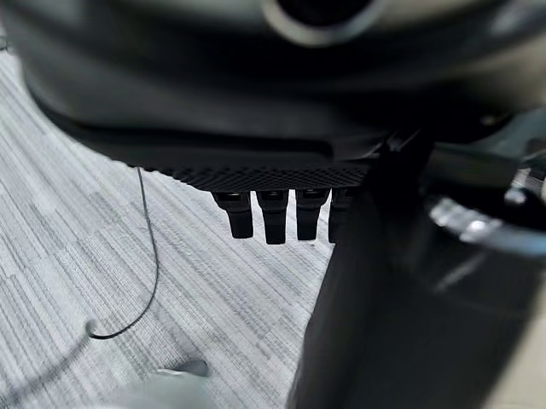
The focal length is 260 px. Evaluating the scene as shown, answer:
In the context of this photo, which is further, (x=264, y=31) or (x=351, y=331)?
(x=351, y=331)

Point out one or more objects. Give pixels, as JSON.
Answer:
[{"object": "striped grey floor", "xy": [102, 255]}]

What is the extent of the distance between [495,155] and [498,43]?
0.020 m

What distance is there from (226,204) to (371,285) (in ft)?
0.295

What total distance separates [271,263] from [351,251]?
674 millimetres

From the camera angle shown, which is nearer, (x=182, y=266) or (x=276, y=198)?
(x=276, y=198)

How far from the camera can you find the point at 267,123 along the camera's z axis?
0.191 feet

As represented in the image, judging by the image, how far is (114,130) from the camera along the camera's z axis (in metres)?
0.060

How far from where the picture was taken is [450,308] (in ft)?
0.166

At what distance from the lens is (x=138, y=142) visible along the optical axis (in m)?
0.062

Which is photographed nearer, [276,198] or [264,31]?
[264,31]

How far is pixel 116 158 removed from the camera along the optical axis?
68 millimetres

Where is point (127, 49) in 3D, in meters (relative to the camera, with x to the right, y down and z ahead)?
(-0.029, -0.030, 0.047)

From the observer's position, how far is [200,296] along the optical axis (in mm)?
666

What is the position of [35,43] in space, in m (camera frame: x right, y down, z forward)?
(-0.045, -0.031, 0.045)

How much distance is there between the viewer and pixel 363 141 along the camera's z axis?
0.201ft

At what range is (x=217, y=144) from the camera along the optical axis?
0.203 ft

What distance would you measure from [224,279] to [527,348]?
69.3 cm
